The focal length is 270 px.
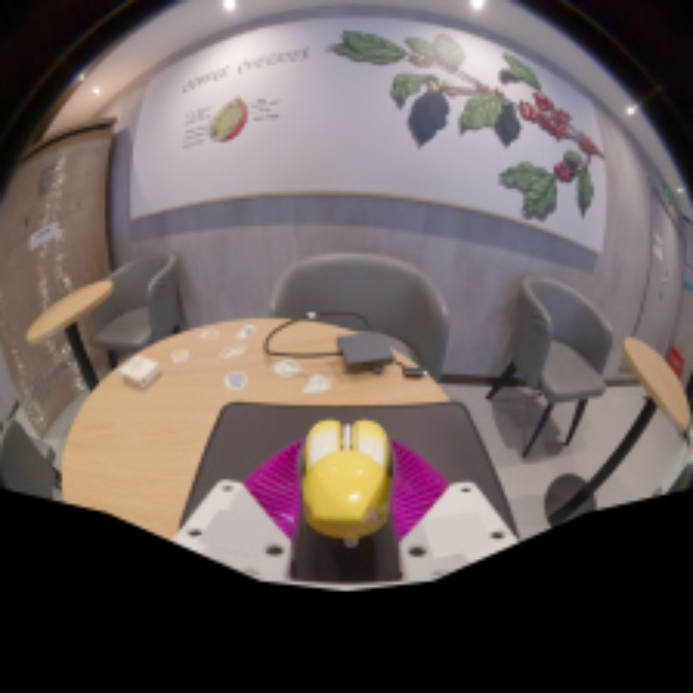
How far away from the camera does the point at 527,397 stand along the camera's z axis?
58.40 inches

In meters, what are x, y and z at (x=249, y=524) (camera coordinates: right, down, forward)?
(-0.031, 0.056, 0.067)

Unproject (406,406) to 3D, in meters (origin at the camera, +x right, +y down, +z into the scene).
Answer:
(0.073, 0.074, 0.318)

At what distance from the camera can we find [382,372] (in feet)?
1.25

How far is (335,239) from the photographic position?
124.8 cm

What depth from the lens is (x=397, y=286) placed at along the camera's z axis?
3.571 feet

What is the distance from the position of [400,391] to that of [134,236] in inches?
76.36

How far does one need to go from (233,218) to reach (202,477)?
53.24 inches

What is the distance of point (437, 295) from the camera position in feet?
2.99

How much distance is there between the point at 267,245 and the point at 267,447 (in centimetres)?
124.4

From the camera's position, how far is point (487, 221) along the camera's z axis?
3.601ft

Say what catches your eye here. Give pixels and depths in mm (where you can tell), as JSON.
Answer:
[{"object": "plant mural", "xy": [465, 94]}, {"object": "round wooden table", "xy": [171, 419], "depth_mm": 272}, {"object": "yellow mouse", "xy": [344, 477]}, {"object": "grey mouse mat", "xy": [239, 440], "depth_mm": 258}]

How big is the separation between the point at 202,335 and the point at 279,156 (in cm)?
103.3

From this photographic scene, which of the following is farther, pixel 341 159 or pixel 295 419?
pixel 341 159

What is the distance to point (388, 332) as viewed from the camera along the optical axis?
115.5cm

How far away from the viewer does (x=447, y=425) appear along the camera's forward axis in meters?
0.29

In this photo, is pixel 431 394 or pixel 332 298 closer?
pixel 431 394
